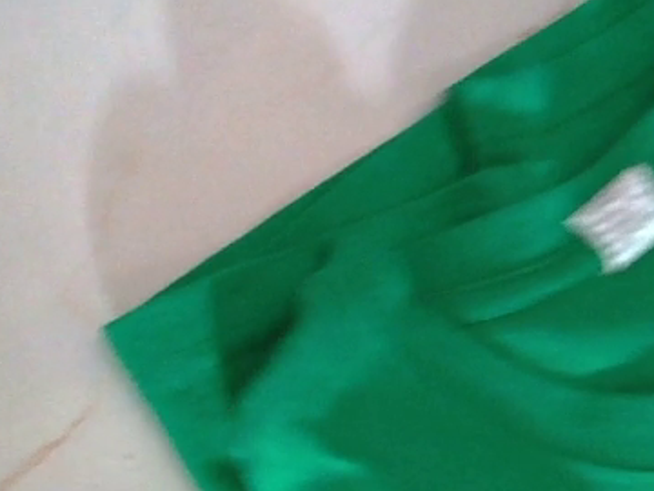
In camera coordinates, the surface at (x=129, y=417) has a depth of 165 millimetres.
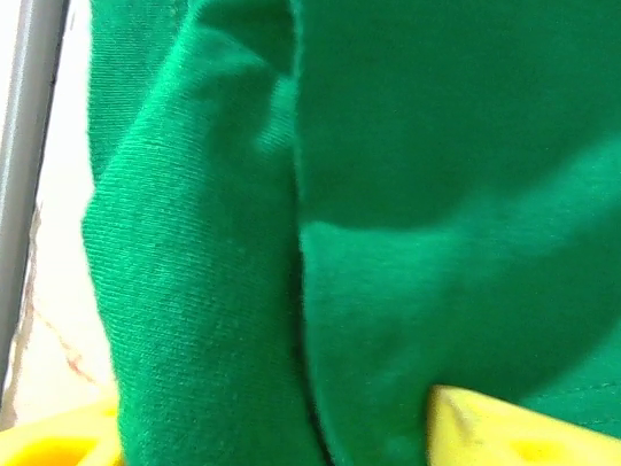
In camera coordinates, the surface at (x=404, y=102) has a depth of 84 millimetres.
